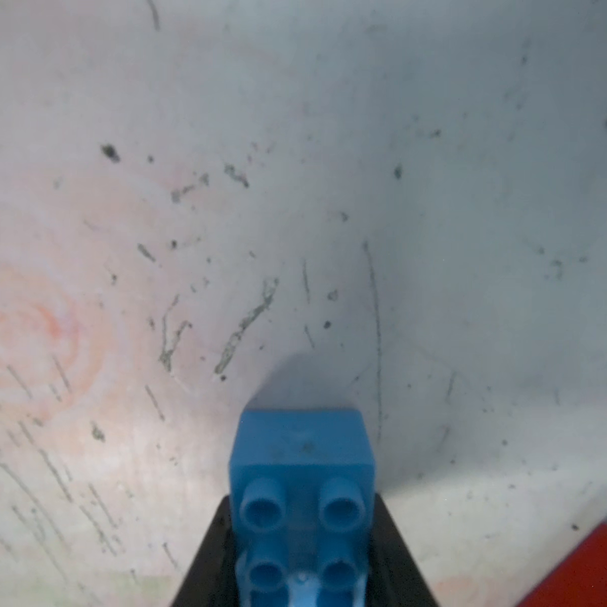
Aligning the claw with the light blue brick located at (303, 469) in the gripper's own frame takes 0.002 m right and 0.028 m up.
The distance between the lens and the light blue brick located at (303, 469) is 0.073 m.
